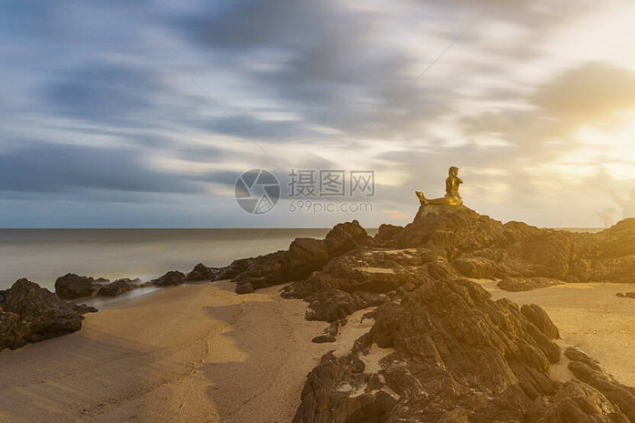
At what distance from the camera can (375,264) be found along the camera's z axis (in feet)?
59.7

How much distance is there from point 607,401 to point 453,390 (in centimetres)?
258

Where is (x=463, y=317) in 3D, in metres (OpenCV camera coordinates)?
(3.61, 2.64, 9.63)

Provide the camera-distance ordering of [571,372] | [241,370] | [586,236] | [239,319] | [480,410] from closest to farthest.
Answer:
[480,410]
[571,372]
[241,370]
[239,319]
[586,236]

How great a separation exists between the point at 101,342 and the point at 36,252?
67011 mm

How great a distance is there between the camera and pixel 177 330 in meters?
15.0

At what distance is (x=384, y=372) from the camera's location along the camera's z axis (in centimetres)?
894

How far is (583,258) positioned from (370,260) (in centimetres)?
1140

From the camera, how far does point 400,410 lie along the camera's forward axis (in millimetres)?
7358

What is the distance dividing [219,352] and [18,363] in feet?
21.5

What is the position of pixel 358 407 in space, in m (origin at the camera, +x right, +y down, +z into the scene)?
(0.82, 3.91, 7.79)

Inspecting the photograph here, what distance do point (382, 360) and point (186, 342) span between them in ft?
25.2

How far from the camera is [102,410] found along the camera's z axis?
915 centimetres

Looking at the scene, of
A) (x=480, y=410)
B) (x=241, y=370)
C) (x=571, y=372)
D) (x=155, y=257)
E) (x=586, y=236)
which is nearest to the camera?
(x=480, y=410)

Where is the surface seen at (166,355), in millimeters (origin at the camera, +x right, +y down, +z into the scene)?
(-5009, 4770, 12588)

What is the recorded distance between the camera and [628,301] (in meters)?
15.1

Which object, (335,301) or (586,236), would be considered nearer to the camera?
(335,301)

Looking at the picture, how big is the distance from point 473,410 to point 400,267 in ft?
35.8

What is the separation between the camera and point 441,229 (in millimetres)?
21681

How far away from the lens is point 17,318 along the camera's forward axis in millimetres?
13589

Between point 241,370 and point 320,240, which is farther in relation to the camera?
point 320,240

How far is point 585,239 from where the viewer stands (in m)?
21.2

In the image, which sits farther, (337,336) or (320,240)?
(320,240)
